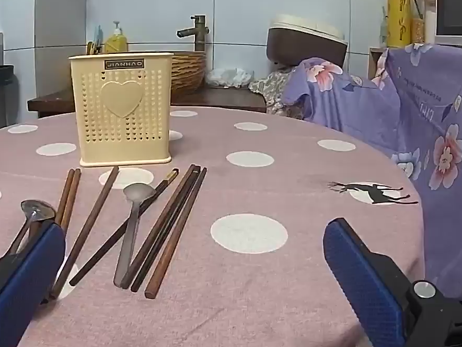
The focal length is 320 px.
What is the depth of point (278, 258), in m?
0.24
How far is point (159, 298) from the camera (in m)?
0.20
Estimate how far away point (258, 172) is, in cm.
42.4
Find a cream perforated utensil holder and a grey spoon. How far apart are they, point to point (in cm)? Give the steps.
Cream perforated utensil holder: pixel (120, 93), depth: about 42.0 cm
Grey spoon: pixel (135, 192), depth: about 33.8 cm
Gap in the image plane: about 12.1 cm
Depth gap = 42.0 - 33.8 = 8.2 cm
Straight-line distance = sqrt(gap in the image plane^2 + depth gap^2) = sqrt(12.1^2 + 8.2^2) = 14.6 cm
